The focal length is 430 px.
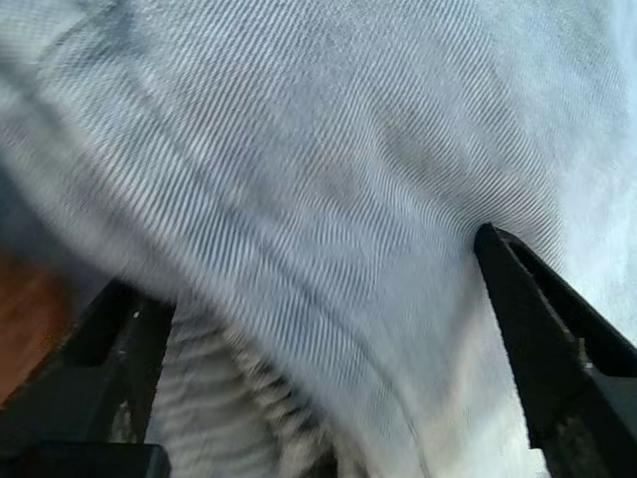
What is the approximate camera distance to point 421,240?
0.105 metres

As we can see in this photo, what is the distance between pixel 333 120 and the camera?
0.092 meters

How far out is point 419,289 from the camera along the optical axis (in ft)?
0.355

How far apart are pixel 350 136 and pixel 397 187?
1.6 cm

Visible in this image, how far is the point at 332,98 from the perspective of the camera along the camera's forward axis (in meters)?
0.092

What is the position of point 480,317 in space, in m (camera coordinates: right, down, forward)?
(0.046, 0.022, 0.123)

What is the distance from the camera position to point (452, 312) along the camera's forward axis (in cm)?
11.6

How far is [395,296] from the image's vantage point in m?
0.104

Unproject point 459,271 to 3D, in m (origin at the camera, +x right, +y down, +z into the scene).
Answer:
(0.037, 0.009, 0.114)

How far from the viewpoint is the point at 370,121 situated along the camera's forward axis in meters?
0.096

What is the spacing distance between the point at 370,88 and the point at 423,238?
0.037 metres

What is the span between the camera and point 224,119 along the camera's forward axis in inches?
3.32

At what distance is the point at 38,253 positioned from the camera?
4.24 inches

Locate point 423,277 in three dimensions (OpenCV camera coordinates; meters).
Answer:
(0.026, 0.010, 0.108)
